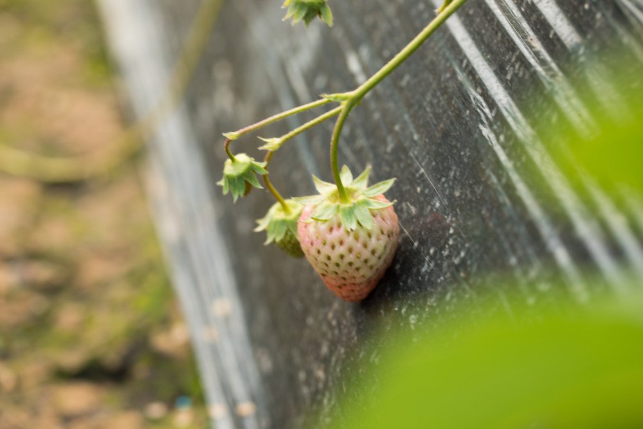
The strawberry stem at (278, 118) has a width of 0.2 cm.
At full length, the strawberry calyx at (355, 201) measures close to 3.1 cm.
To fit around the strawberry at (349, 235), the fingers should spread 3.1 cm.
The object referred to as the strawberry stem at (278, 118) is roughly 3.0 cm long.
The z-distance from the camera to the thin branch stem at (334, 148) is 22.3 cm.
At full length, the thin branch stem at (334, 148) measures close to 2.9 cm.
